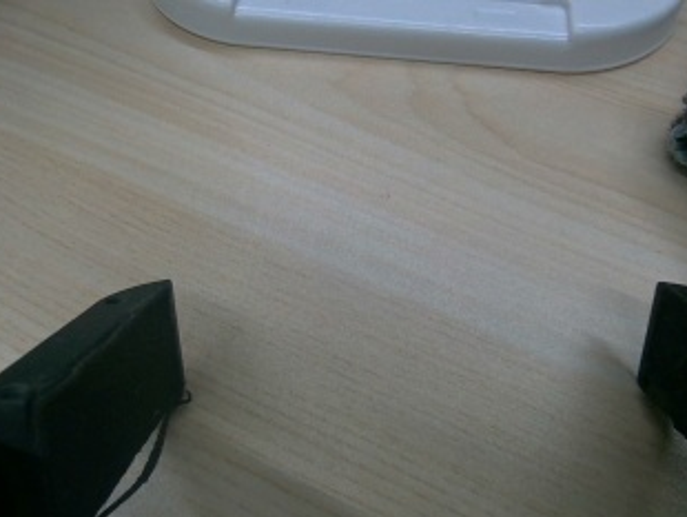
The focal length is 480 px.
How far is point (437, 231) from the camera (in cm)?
11.3
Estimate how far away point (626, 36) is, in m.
0.130
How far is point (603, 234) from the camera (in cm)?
11.3
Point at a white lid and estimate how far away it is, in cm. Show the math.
Pixel: (572, 36)
Edges: (204, 35), (668, 35)
Apparent size = 668 - 204 = 464 px
Real size ≈ 13.4 cm
Distance from the camera = focal length × real size / apparent size = 480 × 13.4 / 464 = 13.9 cm
